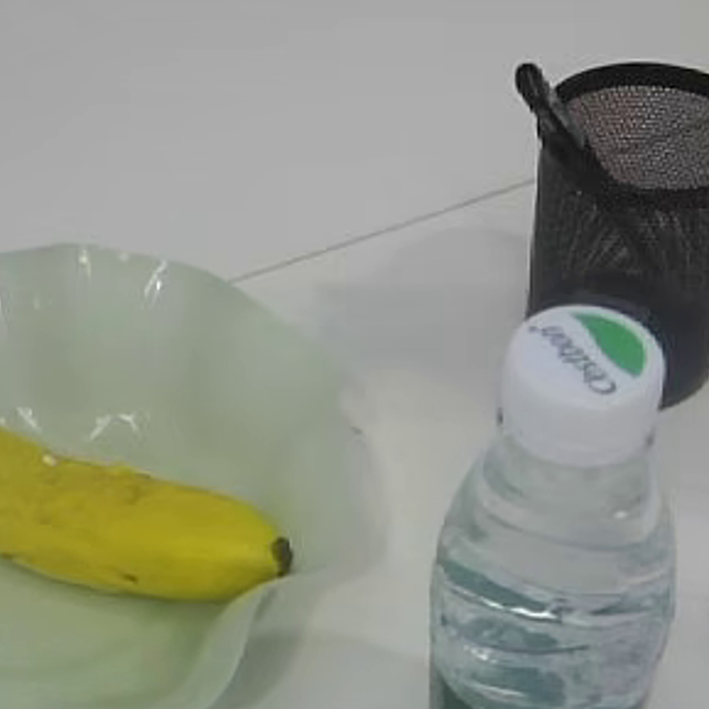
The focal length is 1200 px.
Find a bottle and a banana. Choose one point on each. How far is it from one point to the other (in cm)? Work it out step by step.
Bottle: pixel (555, 540), depth ≈ 25.6 cm
Banana: pixel (114, 528), depth ≈ 38.1 cm
Gap across the image ≈ 12.8 cm
Depth gap = 38.1 - 25.6 = 12.5 cm
Straight-line distance = √(gap across the image² + depth gap²) = √(12.8² + 12.5²) = 17.9 cm
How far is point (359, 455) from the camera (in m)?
0.461
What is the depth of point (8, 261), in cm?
44.6
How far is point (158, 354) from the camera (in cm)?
44.9
